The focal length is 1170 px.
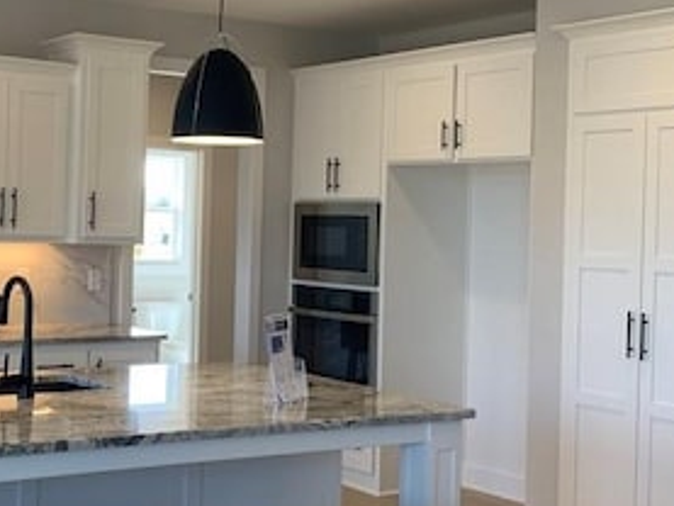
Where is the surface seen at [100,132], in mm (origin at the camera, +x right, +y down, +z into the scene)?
(-1185, -607, 5775)

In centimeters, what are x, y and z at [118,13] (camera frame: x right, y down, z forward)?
(-120, -132, 631)

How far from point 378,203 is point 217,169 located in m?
2.59

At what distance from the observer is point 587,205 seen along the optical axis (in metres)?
5.35

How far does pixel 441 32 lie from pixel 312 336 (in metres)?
1.96

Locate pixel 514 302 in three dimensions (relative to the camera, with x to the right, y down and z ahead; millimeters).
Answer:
(946, 268, 6553)

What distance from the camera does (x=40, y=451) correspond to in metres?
2.80

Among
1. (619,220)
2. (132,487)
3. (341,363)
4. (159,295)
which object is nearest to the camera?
(132,487)

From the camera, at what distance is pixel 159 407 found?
11.0 ft

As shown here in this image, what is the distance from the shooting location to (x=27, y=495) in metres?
3.42

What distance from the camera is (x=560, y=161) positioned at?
5.49 metres

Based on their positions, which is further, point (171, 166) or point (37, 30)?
point (171, 166)

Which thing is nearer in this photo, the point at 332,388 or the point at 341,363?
the point at 332,388

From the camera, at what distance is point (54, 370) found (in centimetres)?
406

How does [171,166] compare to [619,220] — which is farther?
[171,166]

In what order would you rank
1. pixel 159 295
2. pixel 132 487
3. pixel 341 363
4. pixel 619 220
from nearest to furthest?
1. pixel 132 487
2. pixel 619 220
3. pixel 341 363
4. pixel 159 295

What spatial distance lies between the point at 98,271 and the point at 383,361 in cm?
161

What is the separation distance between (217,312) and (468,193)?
8.57 ft

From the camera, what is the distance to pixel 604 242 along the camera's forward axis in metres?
5.29

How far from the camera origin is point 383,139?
6408mm

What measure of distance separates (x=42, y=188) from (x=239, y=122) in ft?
6.87

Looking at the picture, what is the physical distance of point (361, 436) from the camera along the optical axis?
11.5ft

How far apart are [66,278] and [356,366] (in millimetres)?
1659
